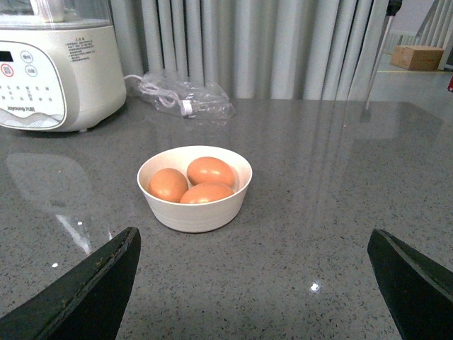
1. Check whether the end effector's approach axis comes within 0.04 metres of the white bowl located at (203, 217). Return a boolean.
false
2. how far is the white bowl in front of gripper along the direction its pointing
0.131 metres
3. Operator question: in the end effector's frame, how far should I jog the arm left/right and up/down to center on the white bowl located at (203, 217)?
0.030 metres to the left, 0.098 metres down
